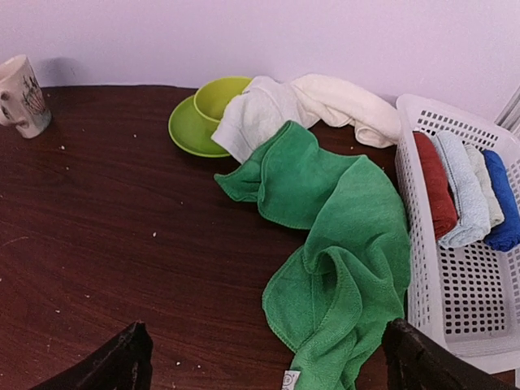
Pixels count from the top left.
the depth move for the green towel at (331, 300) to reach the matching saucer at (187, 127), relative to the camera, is farther
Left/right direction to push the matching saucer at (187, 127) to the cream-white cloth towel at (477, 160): right.
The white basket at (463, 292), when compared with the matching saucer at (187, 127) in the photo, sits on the right.
